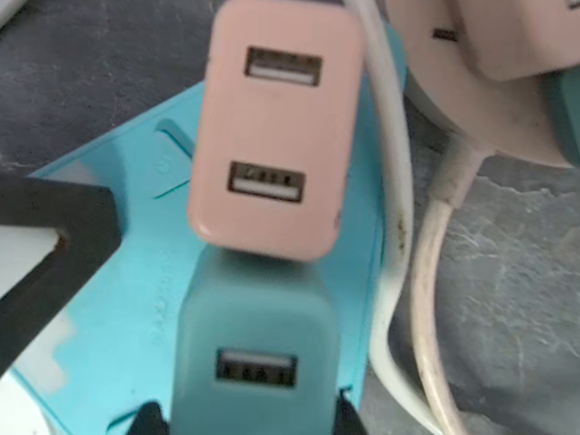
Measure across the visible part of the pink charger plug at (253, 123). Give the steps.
Real span ≈ 2.3 cm
Edges: (200, 115), (352, 138)
Apparent span = sqrt((352 - 200)^2 + (138 - 115)^2) = 154 px
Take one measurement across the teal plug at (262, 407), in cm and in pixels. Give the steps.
Real span ≈ 2.4 cm
Edges: (172, 399), (334, 414)
Apparent span = sqrt((334 - 172)^2 + (414 - 399)^2) = 163 px
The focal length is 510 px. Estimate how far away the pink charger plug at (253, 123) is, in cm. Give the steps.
Distance = focal length * real span / apparent span = 510 * 2.3 / 154 = 7.6 cm
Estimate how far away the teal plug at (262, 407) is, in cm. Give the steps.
Distance = focal length * real span / apparent span = 510 * 2.4 / 163 = 7.5 cm
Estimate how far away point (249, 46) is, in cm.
7.5
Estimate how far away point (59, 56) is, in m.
0.18
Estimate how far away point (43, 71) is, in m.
0.18
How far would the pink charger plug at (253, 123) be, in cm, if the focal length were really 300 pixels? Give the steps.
Distance = focal length * real span / apparent span = 300 * 2.3 / 154 = 4.5 cm
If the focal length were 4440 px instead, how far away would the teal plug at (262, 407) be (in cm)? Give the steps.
Distance = focal length * real span / apparent span = 4440 * 2.4 / 163 = 65.4 cm
